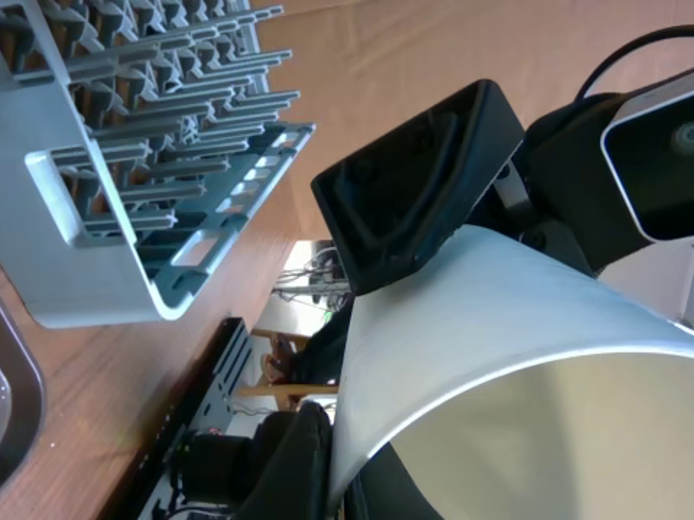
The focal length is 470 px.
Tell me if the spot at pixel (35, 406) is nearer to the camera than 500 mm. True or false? True
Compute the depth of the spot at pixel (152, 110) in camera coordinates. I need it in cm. 40.0 cm
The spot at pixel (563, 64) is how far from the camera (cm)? 75.3 cm
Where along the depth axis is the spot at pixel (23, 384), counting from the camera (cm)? 30.6 cm
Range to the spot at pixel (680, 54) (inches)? 28.5 in
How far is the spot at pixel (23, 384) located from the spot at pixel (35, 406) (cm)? 1.7 cm
